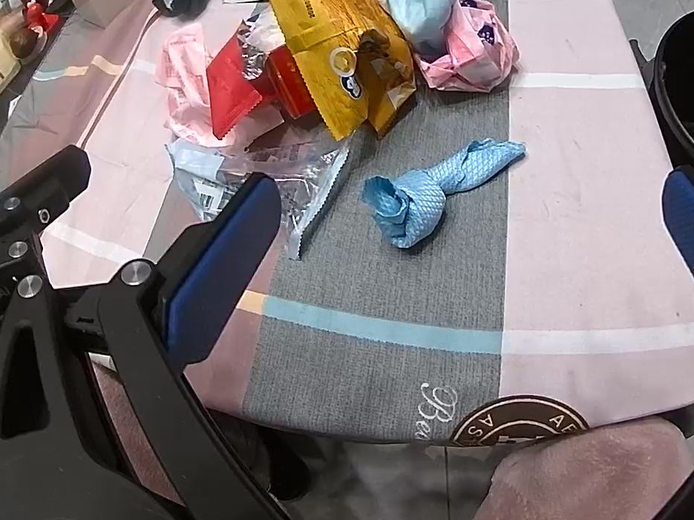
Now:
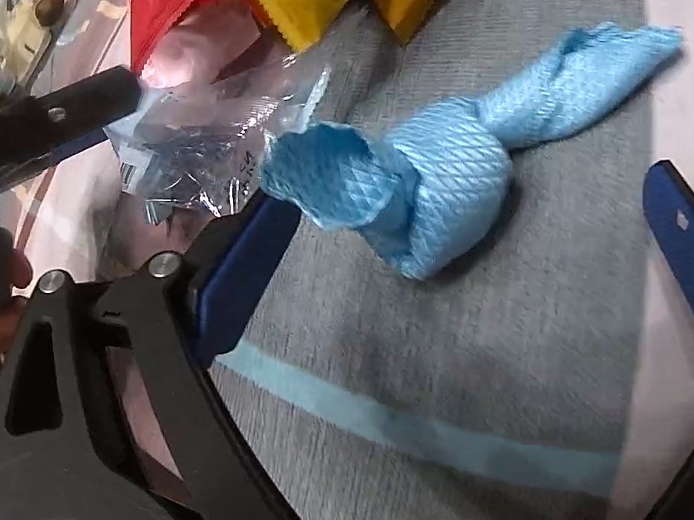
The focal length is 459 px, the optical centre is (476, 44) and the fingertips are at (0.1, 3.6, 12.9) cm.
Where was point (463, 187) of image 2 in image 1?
[429, 206]
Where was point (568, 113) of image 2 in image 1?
[469, 179]
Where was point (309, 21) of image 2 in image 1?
[345, 126]
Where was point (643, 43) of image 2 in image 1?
[506, 149]
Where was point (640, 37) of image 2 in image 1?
[504, 146]
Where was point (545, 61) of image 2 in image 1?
[459, 155]
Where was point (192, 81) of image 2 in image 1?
[233, 145]
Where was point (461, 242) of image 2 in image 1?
[424, 233]
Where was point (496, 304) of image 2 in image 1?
[438, 264]
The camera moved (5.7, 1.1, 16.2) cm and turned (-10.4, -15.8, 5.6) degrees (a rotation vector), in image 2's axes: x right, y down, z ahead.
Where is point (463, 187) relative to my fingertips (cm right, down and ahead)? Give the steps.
Same point in image 1: (429, 206)
Lens distortion: small
With the camera's turn undone = (429, 206) rotated by (10.4, 15.8, -5.6) degrees = (568, 116)
Shift in x = 568 − 463 = 105 px
Pixels from centre = 568 − 476 = 92 px
Depth = (focal length × move right − pixels from centre × move ahead) ÷ shift = (459 × 5.7 − 92 × 16.2) ÷ 105 = (2616.3 − 1490.4) ÷ 105 = 1125.9 ÷ 105 = 10.7 cm
Right of the camera = (x − centre x) × depth ÷ focal length = (463 − 476) × 10.7 ÷ 459 = -0.3 cm
Down from the camera = (y − centre y) × depth ÷ focal length = (187 − 44) × 10.7 ÷ 459 = 3.3 cm
Offset = (right, down, depth) − fingertips = (-0.3, 3.3, 10.7) − (0.1, 3.6, 12.9) = (-0.4, -0.3, -2.2) cm
Would closing now pinch that exact spot? yes
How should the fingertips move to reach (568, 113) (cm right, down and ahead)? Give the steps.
Same point in image 1: (469, 179)
Lens distortion: small
With the camera's turn undone = (469, 179) rotated by (10.4, 15.8, -5.6) degrees = (606, 89)
Shift in x = 606 − 568 = 38 px
Pixels from centre = 606 − 476 = 130 px
Depth = (focal length × move right − pixels from centre × move ahead) ÷ shift = (459 × 5.7 − 130 × 16.2) ÷ 38 = (2616.3 − 2106) ÷ 38 = 510.3 ÷ 38 = 13.4 cm
Right of the camera = (x − centre x) × depth ÷ focal length = (568 − 476) × 13.4 ÷ 459 = 2.7 cm
Down from the camera = (y − centre y) × depth ÷ focal length = (113 − 44) × 13.4 ÷ 459 = 2.0 cm
Offset = (right, down, depth) − fingertips = (2.7, 2.0, 13.4) − (0.1, 3.6, 12.9) = (2.6, -1.6, 0.5) cm
Would closing now pinch that exact spot? maybe
